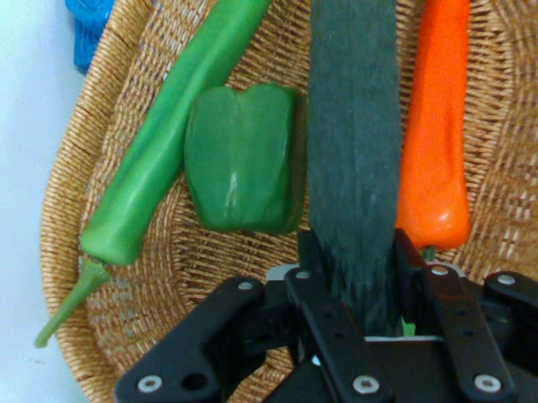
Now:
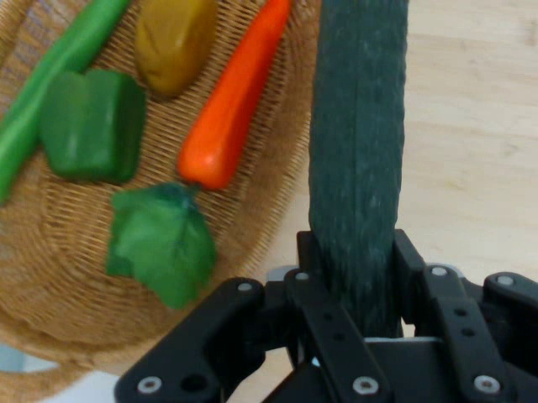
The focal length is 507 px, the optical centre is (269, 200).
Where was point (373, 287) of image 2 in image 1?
moved
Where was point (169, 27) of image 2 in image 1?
hidden
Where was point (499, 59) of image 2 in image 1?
out of view
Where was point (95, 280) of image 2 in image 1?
hidden
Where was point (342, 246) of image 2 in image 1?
moved
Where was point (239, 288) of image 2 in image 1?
on the gripper
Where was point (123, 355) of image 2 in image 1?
out of view
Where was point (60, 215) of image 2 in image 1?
[199, 272]
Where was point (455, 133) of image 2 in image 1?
out of view
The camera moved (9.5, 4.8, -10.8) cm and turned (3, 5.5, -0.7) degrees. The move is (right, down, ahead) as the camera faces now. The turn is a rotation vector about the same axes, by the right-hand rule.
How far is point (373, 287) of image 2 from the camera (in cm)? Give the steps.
Same point in image 1: it moved, so can't triangulate
Estimated depth ~ 16.9 cm
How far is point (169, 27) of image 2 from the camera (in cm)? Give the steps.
Same point in image 1: hidden, so can't triangulate
Estimated depth ~ 36.7 cm
